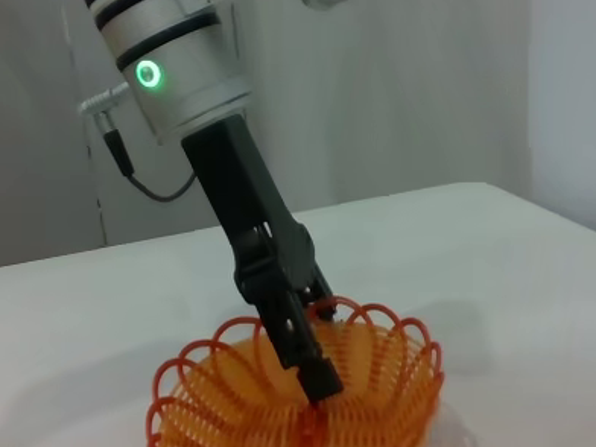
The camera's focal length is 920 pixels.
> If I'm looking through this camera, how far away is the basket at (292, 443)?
About 0.47 meters from the camera.
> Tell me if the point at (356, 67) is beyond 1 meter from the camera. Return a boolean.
True
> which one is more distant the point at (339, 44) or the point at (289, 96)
I'd go with the point at (289, 96).
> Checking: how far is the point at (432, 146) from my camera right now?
The point at (432, 146) sits about 1.34 meters away.
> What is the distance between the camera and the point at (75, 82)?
Close to 2.06 meters.
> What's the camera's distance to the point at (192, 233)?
Approximately 0.82 meters.
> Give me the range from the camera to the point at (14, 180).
About 2.09 meters.
